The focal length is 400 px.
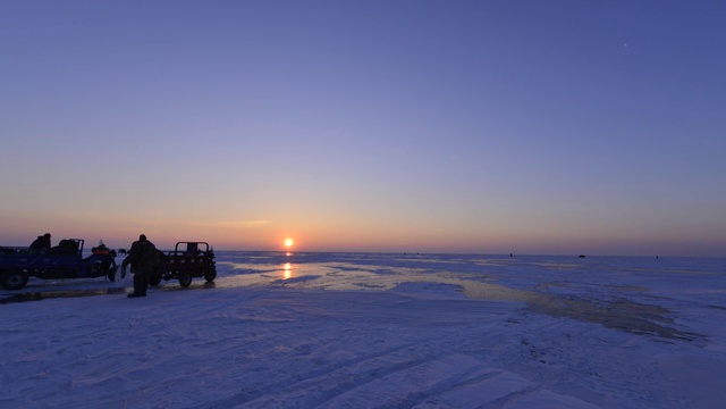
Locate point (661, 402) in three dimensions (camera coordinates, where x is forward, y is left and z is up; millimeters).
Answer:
(5371, -4002, -2651)

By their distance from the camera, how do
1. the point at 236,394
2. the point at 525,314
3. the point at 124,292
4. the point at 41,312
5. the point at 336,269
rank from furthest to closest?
the point at 336,269, the point at 124,292, the point at 525,314, the point at 41,312, the point at 236,394

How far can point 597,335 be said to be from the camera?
9445 mm

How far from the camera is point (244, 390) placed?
4.93 metres

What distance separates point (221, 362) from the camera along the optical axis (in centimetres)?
604

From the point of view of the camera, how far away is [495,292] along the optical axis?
18078mm

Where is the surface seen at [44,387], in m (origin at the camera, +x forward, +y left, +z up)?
(4.89, 3.88, -2.23)

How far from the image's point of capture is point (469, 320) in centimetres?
1034

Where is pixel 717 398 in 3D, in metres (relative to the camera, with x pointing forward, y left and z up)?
(5.69, -5.03, -2.74)

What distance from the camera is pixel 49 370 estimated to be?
5.53 metres

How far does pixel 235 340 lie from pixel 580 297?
50.3 ft

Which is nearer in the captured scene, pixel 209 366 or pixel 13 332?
pixel 209 366

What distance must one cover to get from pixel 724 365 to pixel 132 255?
50.9ft

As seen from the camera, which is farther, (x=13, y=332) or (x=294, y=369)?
(x=13, y=332)

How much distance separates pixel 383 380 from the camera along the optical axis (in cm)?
546

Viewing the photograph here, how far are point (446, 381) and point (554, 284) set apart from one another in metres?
20.4

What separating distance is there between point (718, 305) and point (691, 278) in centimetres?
1859

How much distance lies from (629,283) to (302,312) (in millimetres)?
23867

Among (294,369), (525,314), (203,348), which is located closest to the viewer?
(294,369)

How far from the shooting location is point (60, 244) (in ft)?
55.4

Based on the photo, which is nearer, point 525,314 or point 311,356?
point 311,356

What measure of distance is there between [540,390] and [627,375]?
2.18 meters

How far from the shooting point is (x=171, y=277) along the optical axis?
695 inches
